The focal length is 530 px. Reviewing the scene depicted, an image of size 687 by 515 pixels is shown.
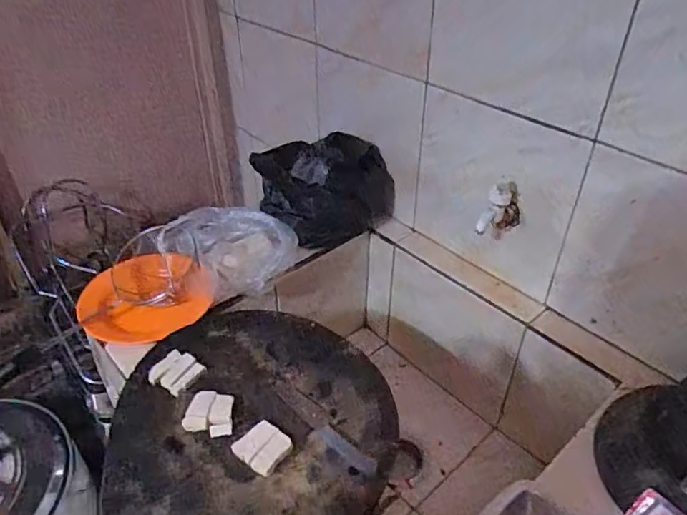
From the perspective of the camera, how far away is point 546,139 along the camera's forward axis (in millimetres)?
748

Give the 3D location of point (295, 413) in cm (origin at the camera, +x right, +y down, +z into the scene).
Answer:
(-6.0, 19.3, 66.0)

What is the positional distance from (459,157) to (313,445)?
528mm

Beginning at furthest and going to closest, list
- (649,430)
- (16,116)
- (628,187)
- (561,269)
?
(16,116) > (561,269) > (628,187) > (649,430)

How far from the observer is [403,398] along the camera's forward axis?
3.540ft

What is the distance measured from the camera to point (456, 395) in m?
1.078

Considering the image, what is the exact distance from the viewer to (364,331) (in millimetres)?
1174

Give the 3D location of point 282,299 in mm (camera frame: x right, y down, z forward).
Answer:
(-116, 79, 1013)

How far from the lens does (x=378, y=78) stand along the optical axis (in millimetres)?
1061

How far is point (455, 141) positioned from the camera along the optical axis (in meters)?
0.900

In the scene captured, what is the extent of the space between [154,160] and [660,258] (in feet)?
3.397

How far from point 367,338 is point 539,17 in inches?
27.55

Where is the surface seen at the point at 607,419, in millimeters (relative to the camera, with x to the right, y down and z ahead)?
(336, 206, 679)

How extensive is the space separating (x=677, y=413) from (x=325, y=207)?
24.77 inches

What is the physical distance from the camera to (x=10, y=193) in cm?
119.8

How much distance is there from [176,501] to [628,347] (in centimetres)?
66.1

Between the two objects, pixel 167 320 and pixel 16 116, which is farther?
pixel 16 116

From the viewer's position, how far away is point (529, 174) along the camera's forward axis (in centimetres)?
80.8

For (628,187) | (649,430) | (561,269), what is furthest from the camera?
(561,269)

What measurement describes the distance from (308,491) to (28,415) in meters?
0.907

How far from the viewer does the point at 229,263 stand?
920mm

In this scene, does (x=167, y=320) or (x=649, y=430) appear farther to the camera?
(x=167, y=320)

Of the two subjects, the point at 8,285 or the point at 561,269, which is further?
the point at 8,285
